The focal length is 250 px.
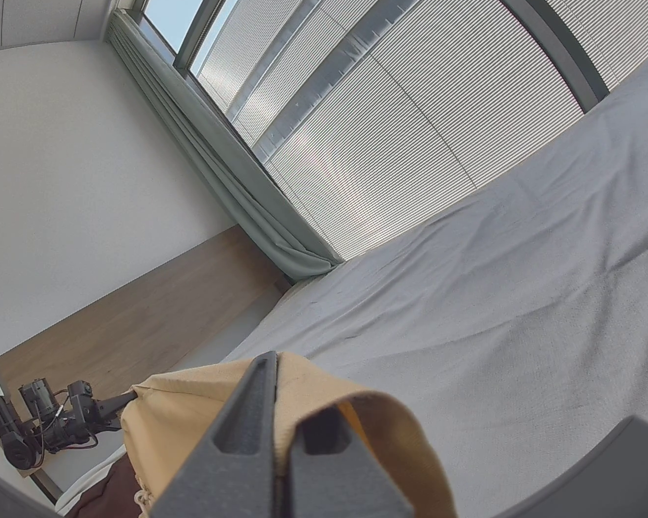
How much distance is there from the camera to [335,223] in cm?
126.5

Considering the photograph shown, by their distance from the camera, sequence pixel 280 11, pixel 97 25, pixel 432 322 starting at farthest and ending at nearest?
pixel 97 25 → pixel 280 11 → pixel 432 322

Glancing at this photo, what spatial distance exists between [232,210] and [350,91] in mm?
827

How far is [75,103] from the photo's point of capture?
880 mm

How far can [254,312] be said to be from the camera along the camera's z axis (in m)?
1.234

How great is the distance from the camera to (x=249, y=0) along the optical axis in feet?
2.851

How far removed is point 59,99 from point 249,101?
122.2 centimetres

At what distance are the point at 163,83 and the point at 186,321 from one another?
4.508 feet

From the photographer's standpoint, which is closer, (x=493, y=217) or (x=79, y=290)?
(x=493, y=217)

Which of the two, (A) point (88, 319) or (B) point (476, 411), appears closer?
(B) point (476, 411)

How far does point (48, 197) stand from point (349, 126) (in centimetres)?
141.6

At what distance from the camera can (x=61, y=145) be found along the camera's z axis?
786 millimetres

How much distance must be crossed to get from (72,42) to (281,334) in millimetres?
2614

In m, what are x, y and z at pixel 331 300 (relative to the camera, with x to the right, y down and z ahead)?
(0.026, 0.138, 0.864)

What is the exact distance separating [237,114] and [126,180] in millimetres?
714

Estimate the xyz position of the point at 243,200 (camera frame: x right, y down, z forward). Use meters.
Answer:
(-0.410, -0.298, 1.235)

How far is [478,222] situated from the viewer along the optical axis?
61.9cm

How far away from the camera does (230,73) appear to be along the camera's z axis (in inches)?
44.03

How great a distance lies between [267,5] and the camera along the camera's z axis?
861mm

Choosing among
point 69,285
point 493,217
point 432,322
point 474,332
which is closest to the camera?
point 474,332

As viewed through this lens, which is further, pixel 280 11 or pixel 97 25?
pixel 97 25

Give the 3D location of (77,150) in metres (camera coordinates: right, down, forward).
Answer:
(-1.261, -0.526, 0.853)

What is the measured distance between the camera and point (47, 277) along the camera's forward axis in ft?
2.074
